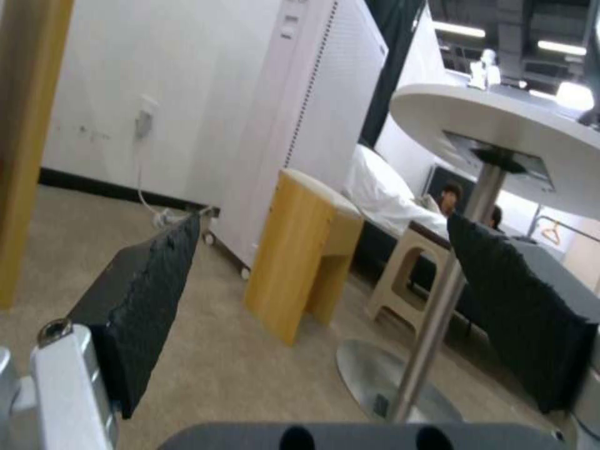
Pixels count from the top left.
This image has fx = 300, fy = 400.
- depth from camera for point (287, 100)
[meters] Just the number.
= 1.27
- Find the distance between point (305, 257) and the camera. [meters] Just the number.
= 1.03
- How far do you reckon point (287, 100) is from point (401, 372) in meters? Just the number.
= 1.00
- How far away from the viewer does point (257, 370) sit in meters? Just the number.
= 0.91
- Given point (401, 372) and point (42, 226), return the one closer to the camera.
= point (42, 226)
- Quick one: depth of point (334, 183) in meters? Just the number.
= 1.60
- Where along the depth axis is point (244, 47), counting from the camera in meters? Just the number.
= 1.72
